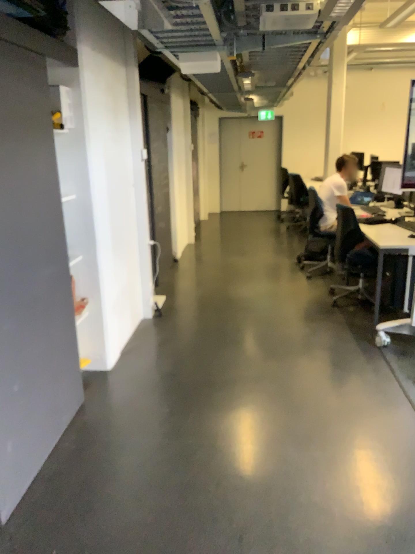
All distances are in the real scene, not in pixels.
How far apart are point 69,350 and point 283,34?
84.8 inches

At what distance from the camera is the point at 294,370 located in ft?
10.7

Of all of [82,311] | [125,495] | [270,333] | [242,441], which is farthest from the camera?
[270,333]

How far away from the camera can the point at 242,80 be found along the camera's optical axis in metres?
4.22

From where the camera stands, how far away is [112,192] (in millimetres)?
3463

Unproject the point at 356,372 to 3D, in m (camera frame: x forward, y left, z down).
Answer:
(3.22, -1.04, 0.70)

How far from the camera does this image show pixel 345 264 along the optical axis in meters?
4.45

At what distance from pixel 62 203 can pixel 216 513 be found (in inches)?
76.3

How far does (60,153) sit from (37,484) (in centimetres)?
182

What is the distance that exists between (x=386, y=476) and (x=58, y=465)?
1622 mm

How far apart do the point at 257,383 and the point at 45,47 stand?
2.34m

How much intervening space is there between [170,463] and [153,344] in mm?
1499

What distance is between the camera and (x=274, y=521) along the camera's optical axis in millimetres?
1980

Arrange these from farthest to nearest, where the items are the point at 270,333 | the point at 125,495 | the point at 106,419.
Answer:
the point at 270,333 → the point at 106,419 → the point at 125,495

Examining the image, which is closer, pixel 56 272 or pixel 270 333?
pixel 56 272

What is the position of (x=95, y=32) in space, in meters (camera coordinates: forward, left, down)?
(3.07, 0.74, -1.58)

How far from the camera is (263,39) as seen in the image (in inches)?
100

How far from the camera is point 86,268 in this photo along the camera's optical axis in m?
3.18

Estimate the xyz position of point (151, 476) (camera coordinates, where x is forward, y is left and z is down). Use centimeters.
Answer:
(226, 27, 100)

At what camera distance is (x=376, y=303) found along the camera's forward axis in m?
3.86

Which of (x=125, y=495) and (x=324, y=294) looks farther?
(x=324, y=294)

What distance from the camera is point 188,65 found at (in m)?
3.12

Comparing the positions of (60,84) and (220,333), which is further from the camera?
(220,333)
